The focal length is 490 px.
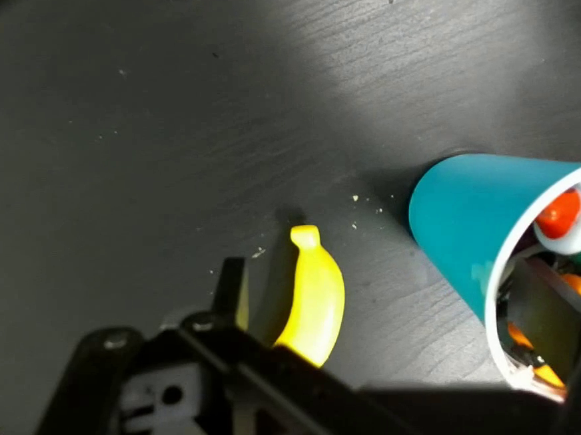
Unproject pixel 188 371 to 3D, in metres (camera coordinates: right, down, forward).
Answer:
(-0.023, 0.035, 0.111)

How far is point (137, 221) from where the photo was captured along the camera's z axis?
0.876ft

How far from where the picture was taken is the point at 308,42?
251 mm

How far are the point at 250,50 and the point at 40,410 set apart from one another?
0.806 feet

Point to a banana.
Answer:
(317, 306)

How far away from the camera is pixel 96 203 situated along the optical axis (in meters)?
0.262

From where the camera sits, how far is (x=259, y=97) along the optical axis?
256 millimetres

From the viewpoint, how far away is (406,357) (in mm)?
312

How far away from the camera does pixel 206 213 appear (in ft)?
0.887

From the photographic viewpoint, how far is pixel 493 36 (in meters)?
0.261

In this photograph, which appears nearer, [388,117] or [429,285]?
[388,117]

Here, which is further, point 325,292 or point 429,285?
point 429,285

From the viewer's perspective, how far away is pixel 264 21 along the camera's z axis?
0.246 m

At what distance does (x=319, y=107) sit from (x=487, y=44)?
0.311 ft

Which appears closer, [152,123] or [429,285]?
[152,123]

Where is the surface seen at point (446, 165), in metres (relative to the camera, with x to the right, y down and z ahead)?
(0.082, -0.028, 0.259)
